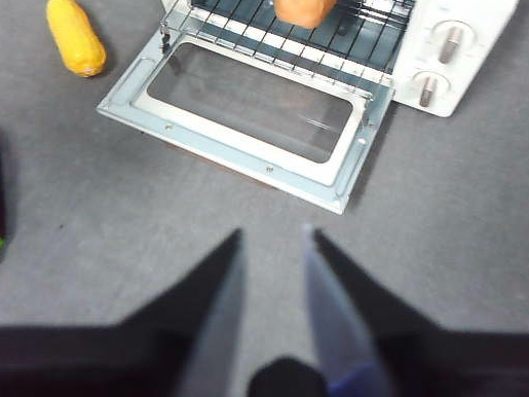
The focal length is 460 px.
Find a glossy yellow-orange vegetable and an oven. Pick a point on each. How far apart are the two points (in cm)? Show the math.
Glossy yellow-orange vegetable: at (82, 51), depth ≈ 55.4 cm
Oven: at (278, 101), depth ≈ 56.5 cm
Offset across the image ≈ 24.0 cm
Depth offset = 56.5 - 55.4 = 1.1 cm
Distance = sqrt(offset across the image^2 + depth offset^2) = sqrt(24.0^2 + 1.1^2) = 24.0 cm
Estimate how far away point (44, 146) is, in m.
0.541
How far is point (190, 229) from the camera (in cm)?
49.8
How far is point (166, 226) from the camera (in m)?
0.499
